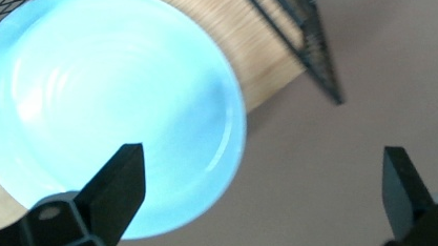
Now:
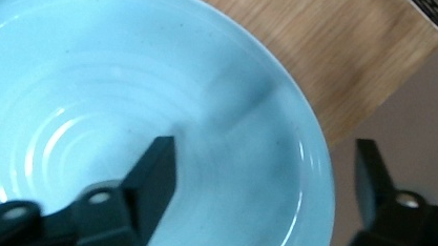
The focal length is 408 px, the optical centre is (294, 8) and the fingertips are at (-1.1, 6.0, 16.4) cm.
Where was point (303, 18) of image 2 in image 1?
[241, 31]
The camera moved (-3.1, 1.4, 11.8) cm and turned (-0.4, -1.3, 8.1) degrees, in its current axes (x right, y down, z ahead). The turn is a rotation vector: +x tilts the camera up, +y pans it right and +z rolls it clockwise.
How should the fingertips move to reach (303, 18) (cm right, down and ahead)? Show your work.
Same point in image 1: (241, 31)
Lens distortion: small
Corrected for the turn = (241, 31) rotated by (0.4, 1.3, -8.1) degrees = (254, 35)
Disparity in x = 254 − 303 = -49 px
Pixels from centre = 254 − 294 = -40 px
Depth = (focal length × move right − pixels from centre × move ahead) / disparity = (408 × (-3.1) − (-40) × 11.8) / (-49) = (-1264.8 − (-472)) / (-49) = -792.8 / (-49) = 16.2 cm
Right of the camera = (x − centre x) × depth / focal length = (303 − 294) × 16.2 / 408 = 0.4 cm
Down from the camera = (y − centre y) × depth / focal length = (18 − 8) × 16.2 / 408 = 0.4 cm
From the fingertips = (right, down, depth) − fingertips = (0.4, 0.4, 16.2) − (-1.1, 6.0, 16.4) = (1.5, -5.6, -0.2) cm
Between the fingers? no
